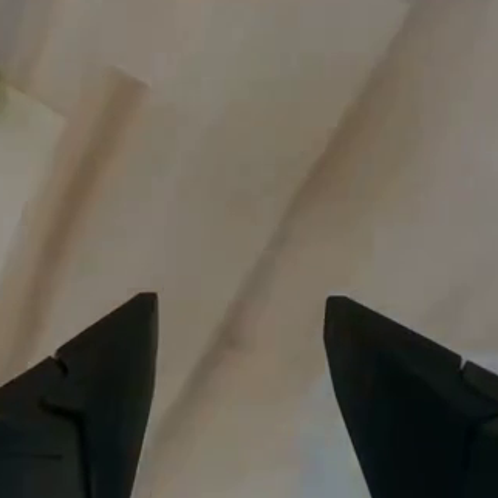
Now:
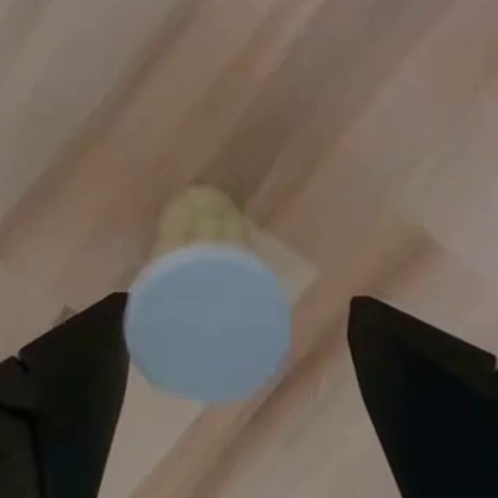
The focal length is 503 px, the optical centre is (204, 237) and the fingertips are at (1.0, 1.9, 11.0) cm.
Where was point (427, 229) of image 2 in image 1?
[123, 69]
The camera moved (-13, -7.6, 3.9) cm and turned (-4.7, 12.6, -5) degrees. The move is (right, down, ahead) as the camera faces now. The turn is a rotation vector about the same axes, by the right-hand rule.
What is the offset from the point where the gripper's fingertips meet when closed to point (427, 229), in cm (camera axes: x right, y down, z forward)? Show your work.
In image 1: (123, 69)
Lens distortion: small
With the camera's turn undone = (123, 69) rotated by (4.7, -12.6, 5) degrees = (17, -3)
Disparity in x = 17 - 427 = -410 px
Pixels from centre = 17 - 204 = -187 px
Depth = (focal length * move right - pixels from centre * move ahead) / disparity = (503 * (-13) - (-187) * 3.9) / (-410) = (-6539 - (-729.3)) / (-410) = -5809.7 / (-410) = 14.2 cm
Right of the camera = (x - centre x) * depth / focal length = (427 - 204) * 14.2 / 503 = 6.3 cm
Down from the camera = (y - centre y) * depth / focal length = (229 - 237) * 14.2 / 503 = -0.2 cm
Offset = (right, down, depth) - fingertips = (6.3, -0.2, 14.2) - (1.0, 1.9, 11.0) = (5.3, -2.1, 3.2) cm
If I closed now, would that point be between the fingertips? no
